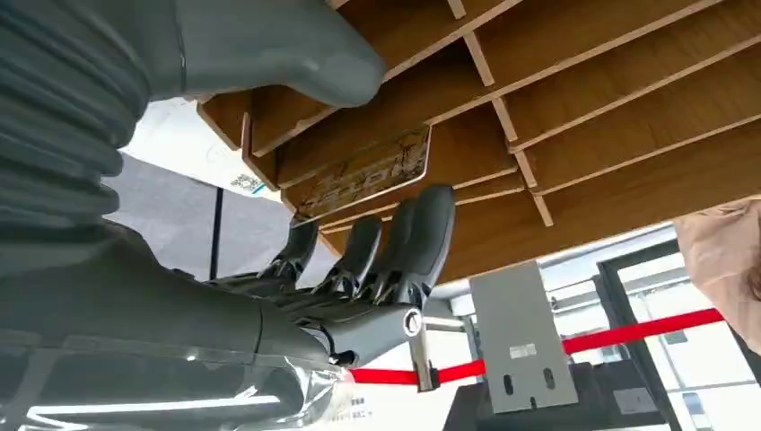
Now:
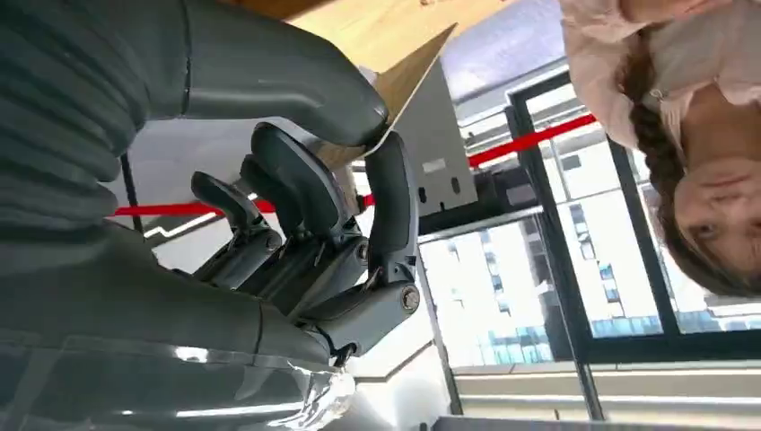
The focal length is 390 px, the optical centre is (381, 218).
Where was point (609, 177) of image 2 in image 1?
[738, 368]
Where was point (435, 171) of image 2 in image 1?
[524, 358]
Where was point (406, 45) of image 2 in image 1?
hidden
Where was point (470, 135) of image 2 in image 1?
[554, 299]
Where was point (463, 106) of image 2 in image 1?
[547, 271]
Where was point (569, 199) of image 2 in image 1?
[682, 387]
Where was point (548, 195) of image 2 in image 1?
[656, 381]
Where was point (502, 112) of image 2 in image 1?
[590, 280]
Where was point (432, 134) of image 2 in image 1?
[521, 314]
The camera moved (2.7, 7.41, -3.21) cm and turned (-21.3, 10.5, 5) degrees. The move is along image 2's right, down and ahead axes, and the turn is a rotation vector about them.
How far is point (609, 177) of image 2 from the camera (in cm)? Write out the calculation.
Match in image 1: (738, 368)
Lens distortion: small
Corrected for the turn = (738, 368) rotated by (21.3, -10.5, -5) degrees = (615, 184)
Parallax in y = 184 - 177 = 7 px, too small to triangulate
Depth by eye: about 309.7 cm
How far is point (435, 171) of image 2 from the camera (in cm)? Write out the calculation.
Match in image 1: (524, 358)
Lens distortion: small
Corrected for the turn = (524, 358) rotated by (21.3, -10.5, -5) degrees = (446, 196)
Parallax in y = 196 - 171 = 25 px
Pixels from centre = 196 - 218 = -22 px
Depth = (focal length * move down - pixels from centre * move ahead) / parallax = (390 * 7.41 - (-22) * (-3.21)) / 25 = (2889.9 - 70.62) / 25 = 2819.28 / 25 = 112.8 cm
